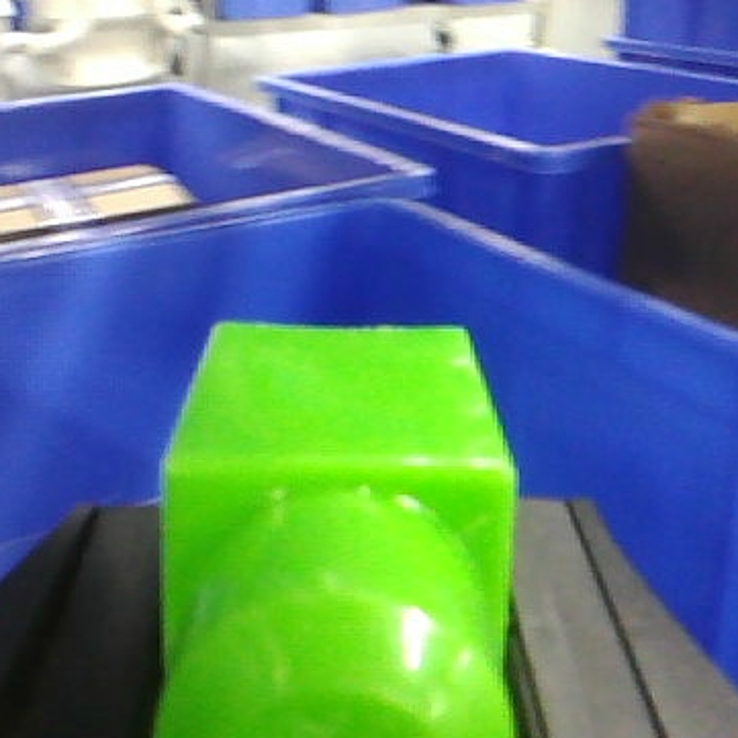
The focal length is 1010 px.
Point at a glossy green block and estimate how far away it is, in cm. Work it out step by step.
Position in the image: (340, 471)
Opposite edges: (164, 571), (510, 571)
Size in the image = 510 − 164 = 346 px
True size ≈ 3.0 cm
Depth = focal length × true size ÷ size in the image = 1010 × 3.0 ÷ 346 = 8.8 cm
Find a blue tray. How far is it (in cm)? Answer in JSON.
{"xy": [244, 158], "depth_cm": 86.1}
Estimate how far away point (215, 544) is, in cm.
8.6
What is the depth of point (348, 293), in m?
0.618
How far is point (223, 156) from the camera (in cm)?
89.8
